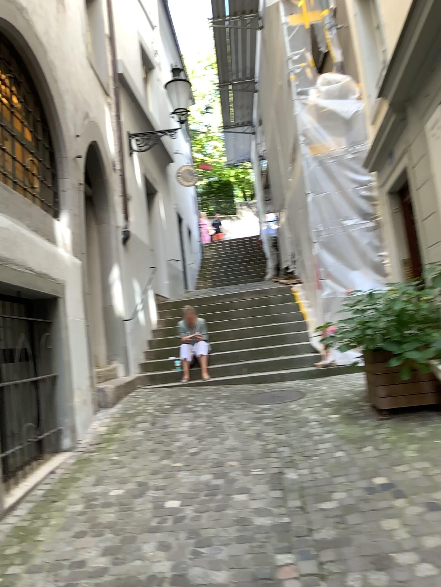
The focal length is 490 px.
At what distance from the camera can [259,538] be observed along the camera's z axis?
2.49 metres

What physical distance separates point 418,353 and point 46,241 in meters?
3.42

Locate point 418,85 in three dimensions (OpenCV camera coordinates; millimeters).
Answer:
(1675, -1766, 4176)

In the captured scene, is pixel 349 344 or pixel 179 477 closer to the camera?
pixel 179 477

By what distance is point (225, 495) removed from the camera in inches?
120

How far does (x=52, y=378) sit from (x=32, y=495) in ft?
4.21

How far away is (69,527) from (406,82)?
4230mm

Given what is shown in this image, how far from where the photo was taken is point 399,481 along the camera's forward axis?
2.86 m

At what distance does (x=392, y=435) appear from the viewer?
360cm

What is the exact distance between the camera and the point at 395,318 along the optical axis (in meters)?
4.02

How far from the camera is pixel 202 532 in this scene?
8.61 ft

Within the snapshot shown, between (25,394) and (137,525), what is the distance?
1819mm

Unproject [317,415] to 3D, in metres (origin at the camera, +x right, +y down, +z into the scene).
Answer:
(0.87, 1.13, 4.49)

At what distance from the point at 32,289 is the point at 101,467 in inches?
61.4

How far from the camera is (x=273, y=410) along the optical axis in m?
4.90

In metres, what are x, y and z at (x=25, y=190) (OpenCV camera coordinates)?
(-1.72, -0.89, 4.30)

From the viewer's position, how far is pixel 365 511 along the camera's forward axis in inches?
102

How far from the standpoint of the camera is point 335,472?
10.4ft

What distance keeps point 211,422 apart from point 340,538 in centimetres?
250
